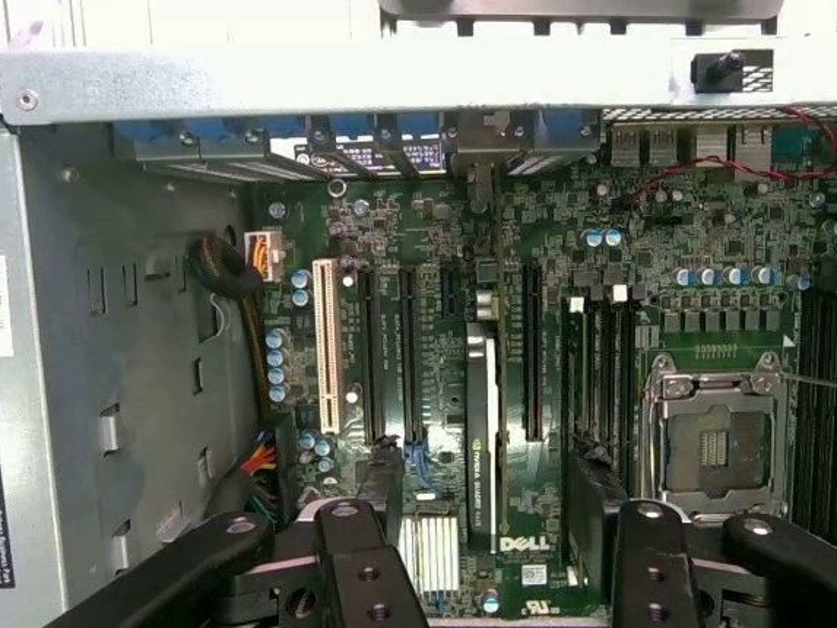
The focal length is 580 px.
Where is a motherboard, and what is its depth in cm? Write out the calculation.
Position in the image: (545, 322)
Edges: (274, 403), (800, 354)
Size in pixels = sqrt((800 - 274)**2 + (403 - 354)**2) = 528 px
True size ~ 27.2 cm
Distance = focal length * true size / size in pixels = 580 * 27.2 / 528 = 29.9 cm
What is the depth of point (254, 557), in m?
0.090
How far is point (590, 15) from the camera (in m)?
0.292
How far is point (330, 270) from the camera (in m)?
0.274
